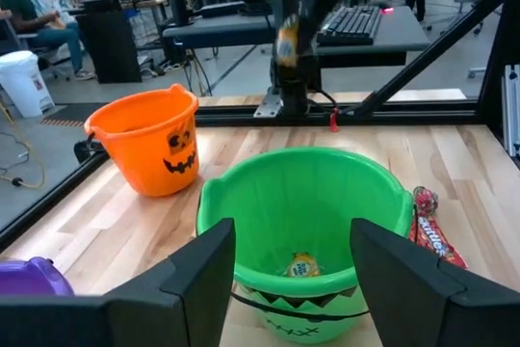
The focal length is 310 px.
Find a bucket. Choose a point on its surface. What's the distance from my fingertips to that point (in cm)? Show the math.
Where the fingertips would meet: at (294, 231), depth ≈ 11.0 cm
Bucket: at (294, 193), depth ≈ 33.7 cm
Ahead = object depth - fingertip depth = 33.7 - 11.0 = 22.7 cm
Right of the fingertips ≈ 2.1 cm
Down from the fingertips ≈ -0.1 cm
Straight-line distance = √(ahead² + right² + down²) = √(22.7² + 2.1² + (-0.1)²) = 22.8 cm
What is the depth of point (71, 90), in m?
4.070
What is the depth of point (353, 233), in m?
0.103
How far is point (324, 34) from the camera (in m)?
0.877
